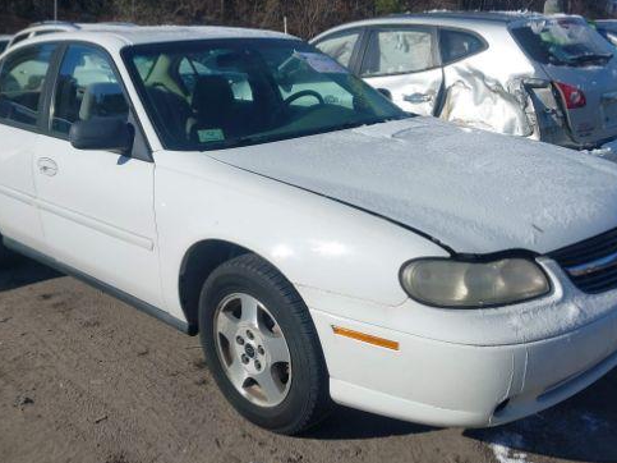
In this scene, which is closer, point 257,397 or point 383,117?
point 257,397

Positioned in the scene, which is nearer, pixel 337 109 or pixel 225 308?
pixel 225 308

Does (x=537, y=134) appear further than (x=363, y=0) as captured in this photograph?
No

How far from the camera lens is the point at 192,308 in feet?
11.3

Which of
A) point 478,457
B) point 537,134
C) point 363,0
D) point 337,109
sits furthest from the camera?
point 363,0

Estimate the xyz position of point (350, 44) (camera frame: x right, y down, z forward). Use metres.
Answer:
(0.42, -1.88, 7.47)

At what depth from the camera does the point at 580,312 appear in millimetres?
2667

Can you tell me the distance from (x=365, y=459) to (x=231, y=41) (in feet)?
7.87

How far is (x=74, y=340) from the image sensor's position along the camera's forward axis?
4.11m

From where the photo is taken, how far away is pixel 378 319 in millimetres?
2606

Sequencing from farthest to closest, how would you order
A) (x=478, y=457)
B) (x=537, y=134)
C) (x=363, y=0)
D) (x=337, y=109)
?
(x=363, y=0)
(x=537, y=134)
(x=337, y=109)
(x=478, y=457)

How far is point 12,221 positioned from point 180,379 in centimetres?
170

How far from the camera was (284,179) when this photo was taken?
306 centimetres

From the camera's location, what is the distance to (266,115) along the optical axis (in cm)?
384

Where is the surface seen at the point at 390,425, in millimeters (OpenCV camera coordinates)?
(359, 850, 3254)

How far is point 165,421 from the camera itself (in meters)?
3.29

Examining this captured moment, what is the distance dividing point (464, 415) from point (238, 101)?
6.64 feet

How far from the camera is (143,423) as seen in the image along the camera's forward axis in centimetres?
327

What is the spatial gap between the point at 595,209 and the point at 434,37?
4.08 meters

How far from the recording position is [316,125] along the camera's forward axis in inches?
153

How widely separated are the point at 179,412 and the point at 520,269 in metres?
1.67

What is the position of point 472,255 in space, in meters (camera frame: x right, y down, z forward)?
(0.57, 0.08, 2.59)

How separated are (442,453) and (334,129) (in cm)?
170
